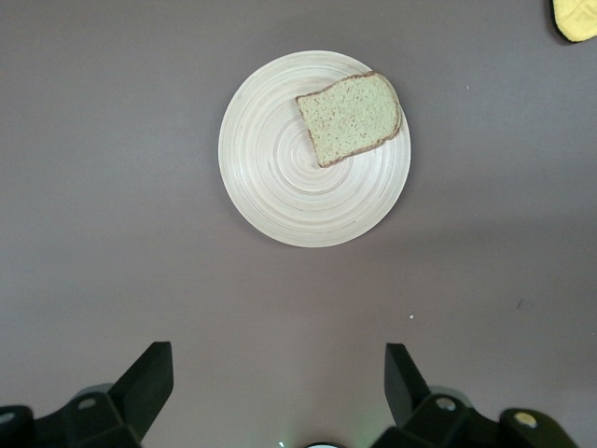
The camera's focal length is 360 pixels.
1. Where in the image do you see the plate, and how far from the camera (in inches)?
column 280, row 177, 23.7 inches
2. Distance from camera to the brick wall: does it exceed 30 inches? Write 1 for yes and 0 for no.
No brick wall in view, so I can't say.
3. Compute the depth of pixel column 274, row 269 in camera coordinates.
25.5 inches, roughly.
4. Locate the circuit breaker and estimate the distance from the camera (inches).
I don't see the circuit breaker anywhere in the frame.
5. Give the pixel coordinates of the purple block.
I can't spot any purple block.
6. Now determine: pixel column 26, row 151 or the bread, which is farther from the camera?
Pixel column 26, row 151 lies farther out.
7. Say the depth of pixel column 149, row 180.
Maybe 24.8 inches.
